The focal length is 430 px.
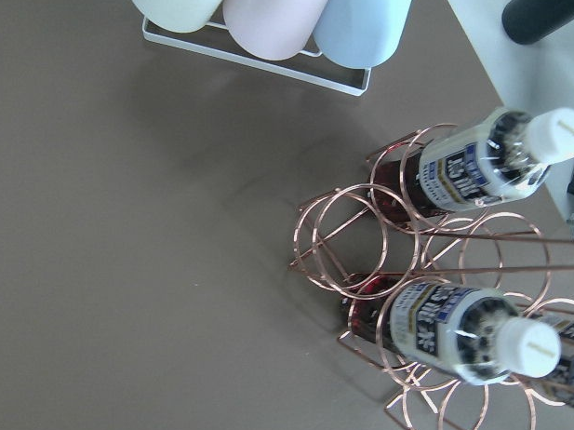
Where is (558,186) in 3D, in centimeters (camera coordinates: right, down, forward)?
(39.7, -4.1, 63.0)

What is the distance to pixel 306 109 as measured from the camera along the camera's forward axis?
448mm

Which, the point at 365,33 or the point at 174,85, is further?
the point at 174,85

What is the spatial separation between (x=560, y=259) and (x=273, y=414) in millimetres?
371

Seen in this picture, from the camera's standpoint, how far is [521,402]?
477 millimetres

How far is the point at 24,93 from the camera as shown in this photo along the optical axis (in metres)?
0.390

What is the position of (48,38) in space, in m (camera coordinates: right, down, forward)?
(-0.220, -0.163, 0.398)

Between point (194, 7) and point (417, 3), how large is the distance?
11.21 inches

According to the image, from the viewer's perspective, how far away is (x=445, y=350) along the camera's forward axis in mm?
275

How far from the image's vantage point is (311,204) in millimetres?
437

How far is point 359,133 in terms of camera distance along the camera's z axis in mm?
459

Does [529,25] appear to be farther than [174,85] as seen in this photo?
Yes

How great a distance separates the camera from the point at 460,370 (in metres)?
0.272

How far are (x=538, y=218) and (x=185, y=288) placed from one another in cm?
40.2

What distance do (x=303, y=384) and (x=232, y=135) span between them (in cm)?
25.6

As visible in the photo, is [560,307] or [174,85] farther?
[560,307]

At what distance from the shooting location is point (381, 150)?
448 mm

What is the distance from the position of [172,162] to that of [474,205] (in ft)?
0.884

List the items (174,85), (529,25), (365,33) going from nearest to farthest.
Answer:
(365,33) → (174,85) → (529,25)

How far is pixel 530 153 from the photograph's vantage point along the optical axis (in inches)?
10.50

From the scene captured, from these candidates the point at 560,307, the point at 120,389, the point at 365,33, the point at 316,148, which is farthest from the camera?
the point at 560,307

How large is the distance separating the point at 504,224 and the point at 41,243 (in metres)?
0.476

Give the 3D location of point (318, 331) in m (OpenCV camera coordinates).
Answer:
(0.032, 0.117, 0.433)
